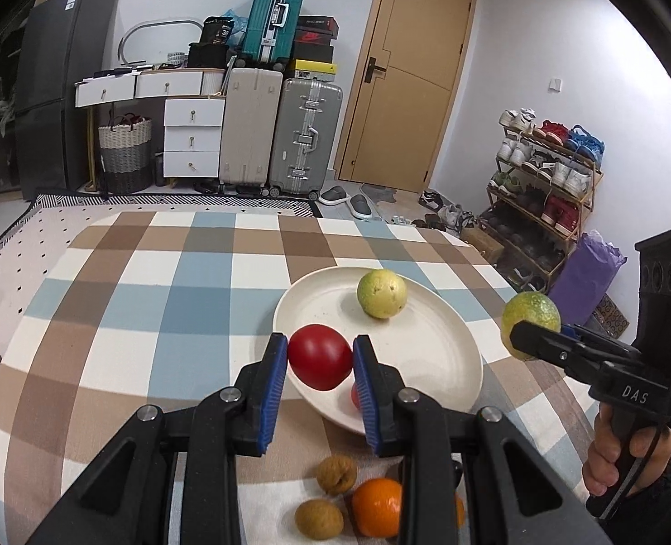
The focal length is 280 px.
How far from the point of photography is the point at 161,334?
226 millimetres

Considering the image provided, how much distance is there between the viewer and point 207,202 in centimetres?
168.6

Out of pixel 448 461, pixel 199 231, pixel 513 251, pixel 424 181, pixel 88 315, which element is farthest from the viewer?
pixel 424 181

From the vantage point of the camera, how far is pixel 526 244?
1.463 metres

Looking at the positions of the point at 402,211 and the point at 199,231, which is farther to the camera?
the point at 402,211

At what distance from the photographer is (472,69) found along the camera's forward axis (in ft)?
7.686

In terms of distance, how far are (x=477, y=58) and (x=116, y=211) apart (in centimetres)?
382.9

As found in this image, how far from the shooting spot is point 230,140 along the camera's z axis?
1709mm

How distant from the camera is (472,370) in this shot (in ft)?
0.824

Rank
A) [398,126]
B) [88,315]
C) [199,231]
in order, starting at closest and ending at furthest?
1. [88,315]
2. [199,231]
3. [398,126]

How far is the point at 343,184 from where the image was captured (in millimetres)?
2875

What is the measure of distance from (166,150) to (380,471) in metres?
2.162

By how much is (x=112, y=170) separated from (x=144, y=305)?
6.852ft

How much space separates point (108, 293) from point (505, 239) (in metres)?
1.944

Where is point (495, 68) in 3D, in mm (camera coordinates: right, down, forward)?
(1739, -2144, 1985)

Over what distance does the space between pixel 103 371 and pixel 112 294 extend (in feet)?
0.354

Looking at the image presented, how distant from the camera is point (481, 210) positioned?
8.152 ft

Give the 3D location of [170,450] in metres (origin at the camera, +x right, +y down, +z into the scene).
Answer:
(-0.040, 0.045, 0.050)

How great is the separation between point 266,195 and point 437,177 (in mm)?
2301

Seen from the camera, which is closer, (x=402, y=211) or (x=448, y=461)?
(x=448, y=461)

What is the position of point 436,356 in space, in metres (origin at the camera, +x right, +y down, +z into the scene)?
(0.111, 0.092, 0.280)

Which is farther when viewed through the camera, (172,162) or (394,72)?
(394,72)

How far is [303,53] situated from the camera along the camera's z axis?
164.0 cm
